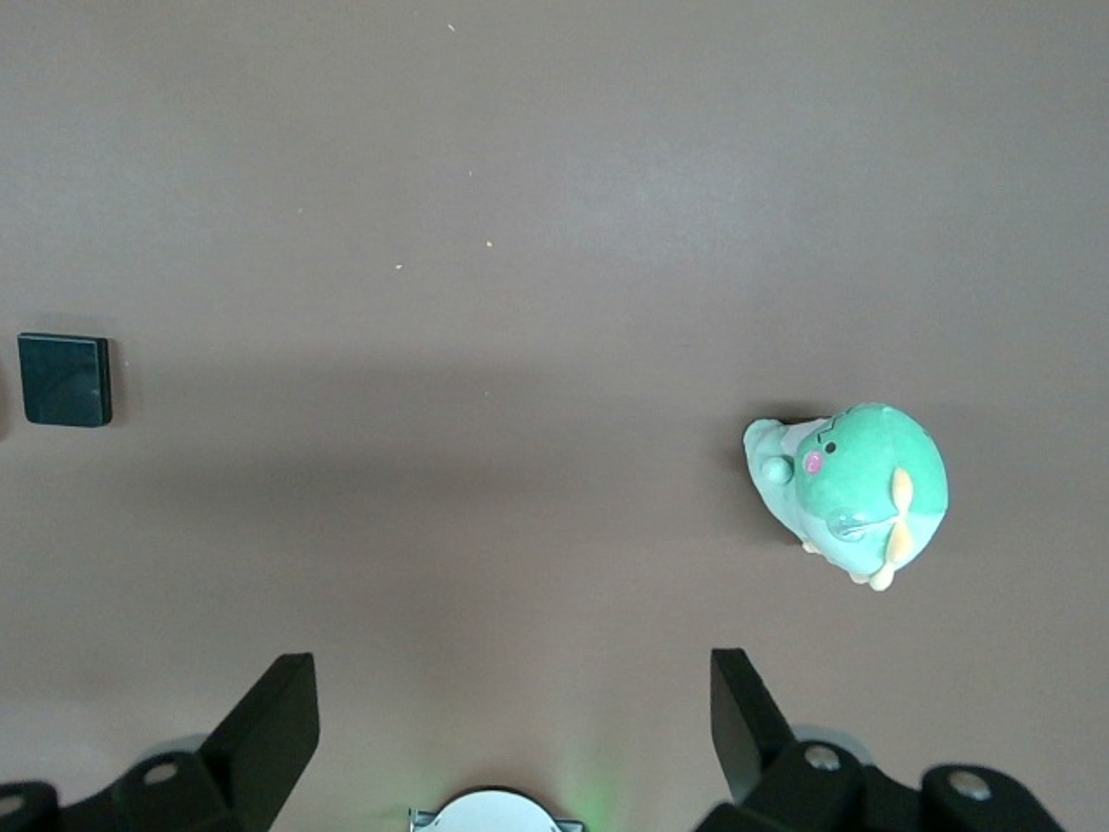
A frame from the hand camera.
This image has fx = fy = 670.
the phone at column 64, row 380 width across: 8 cm.
